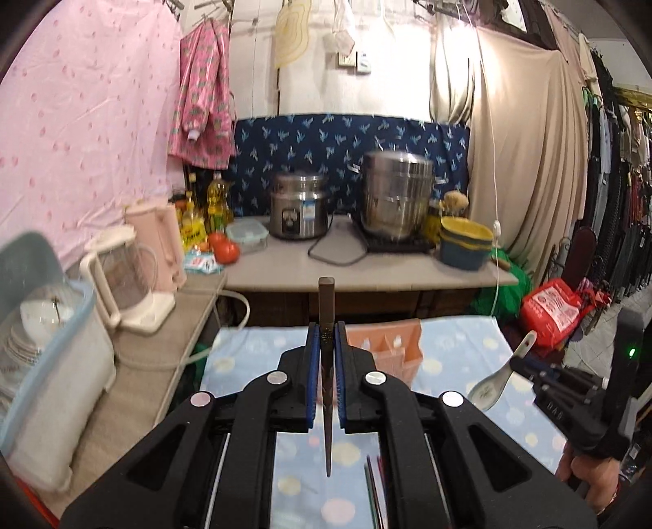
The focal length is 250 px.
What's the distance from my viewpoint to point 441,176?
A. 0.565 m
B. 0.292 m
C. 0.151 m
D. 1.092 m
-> D. 1.092 m
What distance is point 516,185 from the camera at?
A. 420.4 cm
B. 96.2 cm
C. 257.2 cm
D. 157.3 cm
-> B. 96.2 cm
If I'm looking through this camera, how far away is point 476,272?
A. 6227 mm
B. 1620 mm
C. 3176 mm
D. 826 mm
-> D. 826 mm
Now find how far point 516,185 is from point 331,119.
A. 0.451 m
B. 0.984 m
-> B. 0.984 m
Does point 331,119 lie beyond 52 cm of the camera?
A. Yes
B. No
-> A. Yes
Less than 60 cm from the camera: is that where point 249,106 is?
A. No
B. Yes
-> A. No
